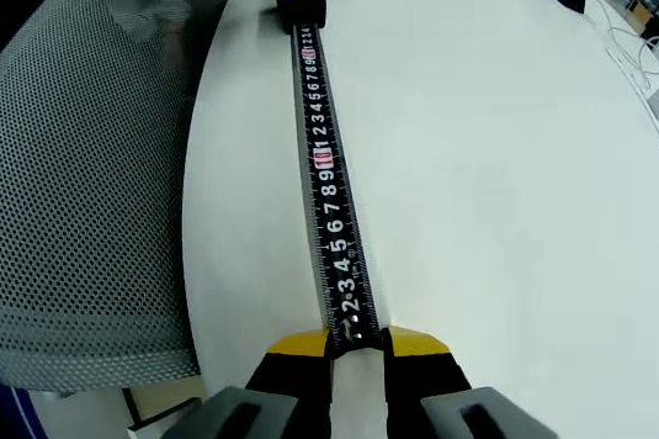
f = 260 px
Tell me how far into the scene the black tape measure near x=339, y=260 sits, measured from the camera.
I'd estimate 0.129 metres.
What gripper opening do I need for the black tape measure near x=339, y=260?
roughly 0.024 metres
